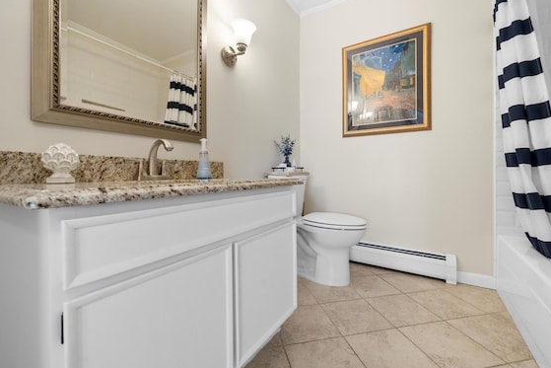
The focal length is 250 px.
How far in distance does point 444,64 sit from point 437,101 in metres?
0.27

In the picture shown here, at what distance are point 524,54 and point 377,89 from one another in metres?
1.00

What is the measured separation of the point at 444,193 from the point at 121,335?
210cm

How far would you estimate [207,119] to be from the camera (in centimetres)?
149

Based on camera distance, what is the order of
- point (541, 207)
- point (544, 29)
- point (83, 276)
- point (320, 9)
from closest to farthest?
point (83, 276), point (541, 207), point (544, 29), point (320, 9)

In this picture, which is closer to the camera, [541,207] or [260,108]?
[541,207]

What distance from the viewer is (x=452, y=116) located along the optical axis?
71.8 inches

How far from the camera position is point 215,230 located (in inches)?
30.9

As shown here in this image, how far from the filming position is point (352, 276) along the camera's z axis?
1.97 m

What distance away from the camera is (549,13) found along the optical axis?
4.87ft

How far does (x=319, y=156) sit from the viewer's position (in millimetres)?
2420

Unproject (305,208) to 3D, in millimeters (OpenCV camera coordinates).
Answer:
(290, 234, 2429)

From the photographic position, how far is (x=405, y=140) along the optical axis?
2.00m

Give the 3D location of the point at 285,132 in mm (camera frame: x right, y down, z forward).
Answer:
(92, -476, 2268)

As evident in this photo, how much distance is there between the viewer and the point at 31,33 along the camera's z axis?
801 mm

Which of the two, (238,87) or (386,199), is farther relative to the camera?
(386,199)

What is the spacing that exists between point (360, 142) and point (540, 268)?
140 cm

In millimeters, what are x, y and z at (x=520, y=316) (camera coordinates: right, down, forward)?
(1244, 665, 1277)

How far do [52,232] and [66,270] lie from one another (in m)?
0.08

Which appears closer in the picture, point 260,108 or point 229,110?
point 229,110

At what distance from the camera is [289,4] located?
2276 mm

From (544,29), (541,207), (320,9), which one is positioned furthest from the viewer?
(320,9)

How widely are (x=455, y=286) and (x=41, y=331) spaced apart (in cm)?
221
